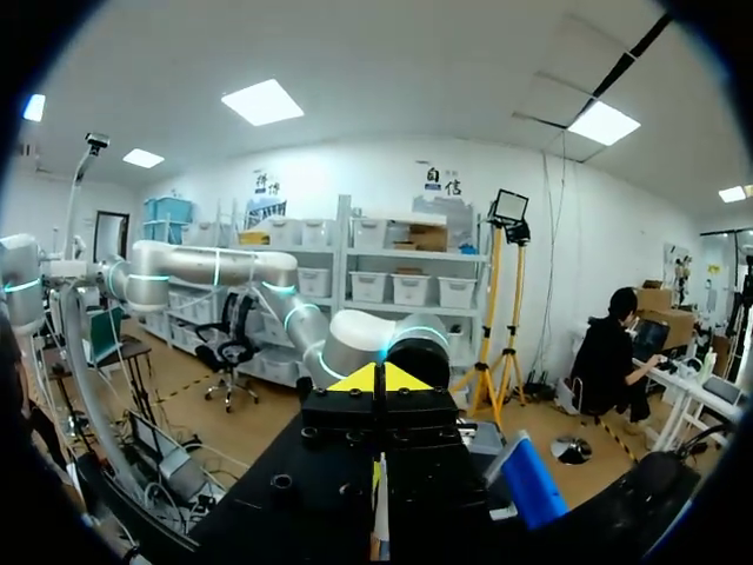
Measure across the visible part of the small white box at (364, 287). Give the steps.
True span ≈ 25.6 cm
Edges: (352, 287), (385, 287)
Span in the image = 385 - 352 = 33 px
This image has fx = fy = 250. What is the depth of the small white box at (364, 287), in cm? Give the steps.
Depth = focal length · true span / span in the image = 250 · 25.6 / 33 = 193.9 cm
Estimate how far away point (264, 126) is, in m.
2.080
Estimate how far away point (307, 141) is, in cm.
252.9
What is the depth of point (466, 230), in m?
2.274
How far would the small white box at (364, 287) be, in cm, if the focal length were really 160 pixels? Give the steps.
Depth = focal length · true span / span in the image = 160 · 25.6 / 33 = 124.1 cm
